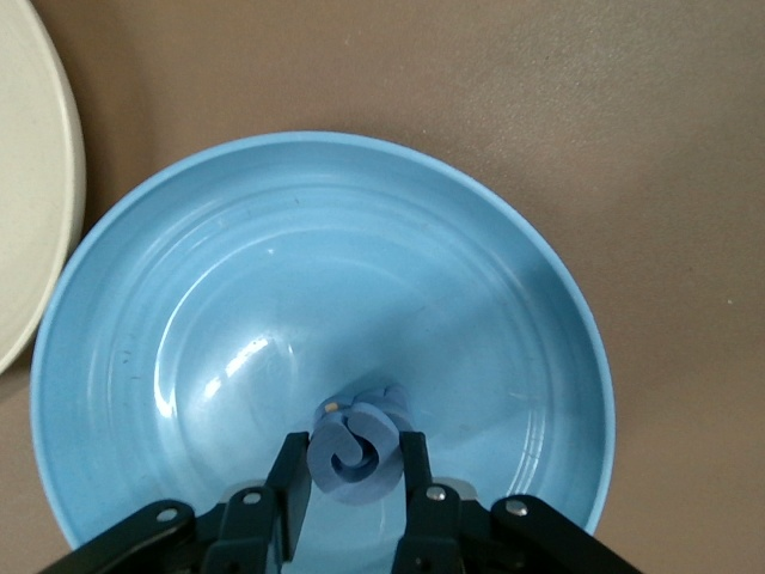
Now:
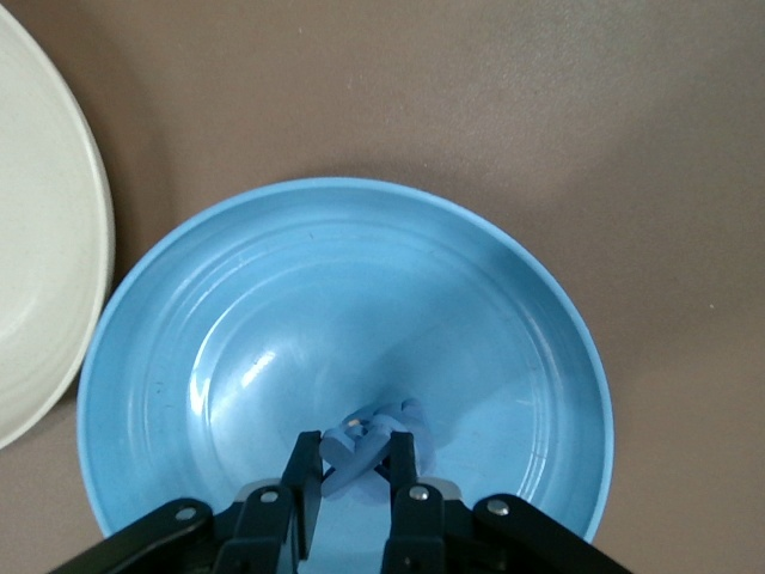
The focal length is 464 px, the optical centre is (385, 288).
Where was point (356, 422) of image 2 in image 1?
[334, 406]
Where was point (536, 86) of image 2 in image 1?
[548, 51]
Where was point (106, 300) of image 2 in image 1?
[69, 256]
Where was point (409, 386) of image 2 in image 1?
[393, 371]
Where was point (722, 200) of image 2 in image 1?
[747, 185]
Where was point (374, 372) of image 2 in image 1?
[357, 353]
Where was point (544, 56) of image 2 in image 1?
[559, 18]
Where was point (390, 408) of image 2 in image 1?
[371, 393]
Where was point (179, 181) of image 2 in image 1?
[161, 136]
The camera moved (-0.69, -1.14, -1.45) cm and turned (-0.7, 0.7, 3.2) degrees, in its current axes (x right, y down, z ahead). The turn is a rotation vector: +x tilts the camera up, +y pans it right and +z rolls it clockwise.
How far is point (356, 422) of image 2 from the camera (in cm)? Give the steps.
Same point in image 1: (334, 406)
Lens distortion: small
Without the rotation = (334, 406) rotated by (0.7, -0.7, -3.2) degrees = (335, 403)
Shift in x = 335 − 356 = -21 px
Pixels from centre = 335 − 385 = -50 px
Depth = (focal length × move right − pixels from centre × move ahead) ÷ shift = (464 × (-0.69) − (-50) × (-1.45)) ÷ (-21) = (-320.16 − 72.5) ÷ (-21) = -392.66 ÷ (-21) = 18.7 cm
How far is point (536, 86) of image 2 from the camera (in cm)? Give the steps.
Same point in image 1: (548, 51)
Lens distortion: small
Without the rotation = (548, 51) rotated by (0.7, -0.7, -3.2) degrees = (529, 36)
Shift in y = 36 − 86 = -50 px
Pixels from centre = 36 − 288 = -252 px
Depth = (focal length × move down − pixels from centre × move ahead) ÷ shift = (464 × (-1.14) − (-252) × (-1.45)) ÷ (-50) = (-528.96 − 365.4) ÷ (-50) = -894.36 ÷ (-50) = 17.9 cm
